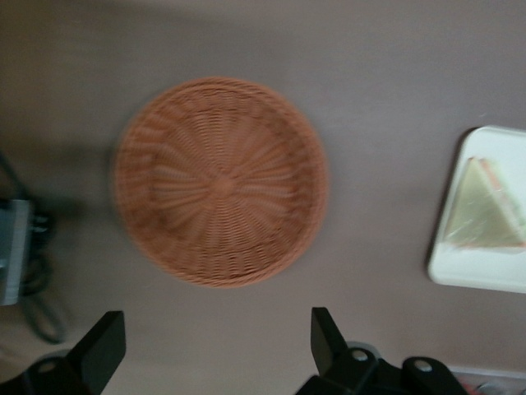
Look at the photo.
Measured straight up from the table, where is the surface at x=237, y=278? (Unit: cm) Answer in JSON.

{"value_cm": 5.3}

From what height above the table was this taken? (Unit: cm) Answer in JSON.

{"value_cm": 49.2}

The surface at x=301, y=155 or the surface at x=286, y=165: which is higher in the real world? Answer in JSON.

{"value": "surface at x=301, y=155"}

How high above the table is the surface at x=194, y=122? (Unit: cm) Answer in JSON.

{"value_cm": 1.5}

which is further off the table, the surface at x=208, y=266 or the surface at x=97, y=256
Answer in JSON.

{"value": "surface at x=208, y=266"}

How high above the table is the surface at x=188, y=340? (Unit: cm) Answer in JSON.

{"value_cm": 0.0}

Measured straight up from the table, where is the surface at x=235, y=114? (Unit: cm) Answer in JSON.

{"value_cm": 1.5}

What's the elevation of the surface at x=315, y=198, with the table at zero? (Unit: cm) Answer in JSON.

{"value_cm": 5.7}

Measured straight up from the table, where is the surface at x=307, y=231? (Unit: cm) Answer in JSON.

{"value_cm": 5.7}

